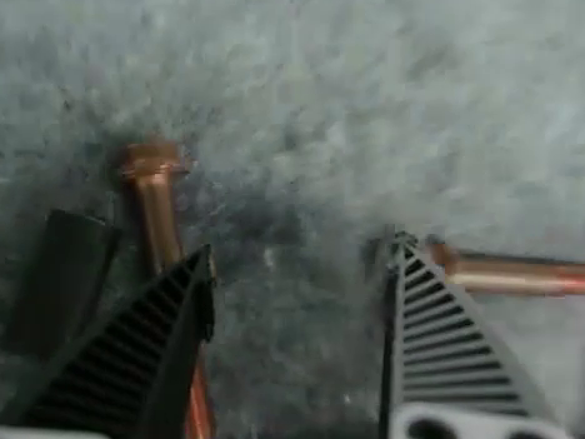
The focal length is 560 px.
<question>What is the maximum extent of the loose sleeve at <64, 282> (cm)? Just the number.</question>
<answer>3.3</answer>
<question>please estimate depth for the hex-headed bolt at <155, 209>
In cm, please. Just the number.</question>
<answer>13.9</answer>
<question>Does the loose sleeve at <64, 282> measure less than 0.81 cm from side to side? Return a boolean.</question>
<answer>False</answer>
